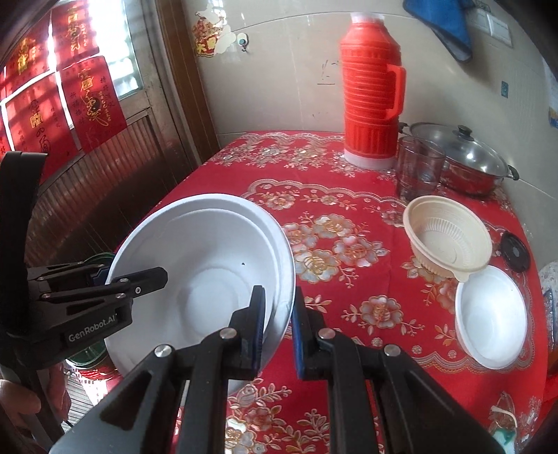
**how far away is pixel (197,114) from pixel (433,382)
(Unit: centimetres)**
88.5 centimetres

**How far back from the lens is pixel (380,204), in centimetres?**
33.8 centimetres

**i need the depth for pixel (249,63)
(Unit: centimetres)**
52.3 centimetres

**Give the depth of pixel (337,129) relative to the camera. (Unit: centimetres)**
58.5 centimetres

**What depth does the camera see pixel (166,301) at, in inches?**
6.4 inches

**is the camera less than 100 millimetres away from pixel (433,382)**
yes

